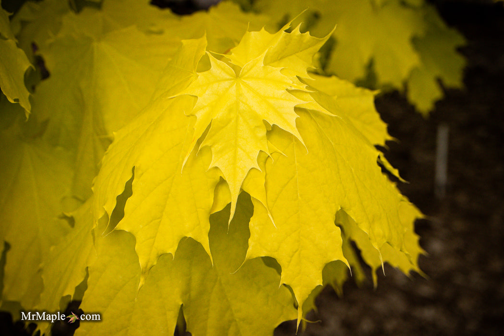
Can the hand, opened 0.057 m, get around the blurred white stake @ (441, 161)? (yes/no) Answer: Yes
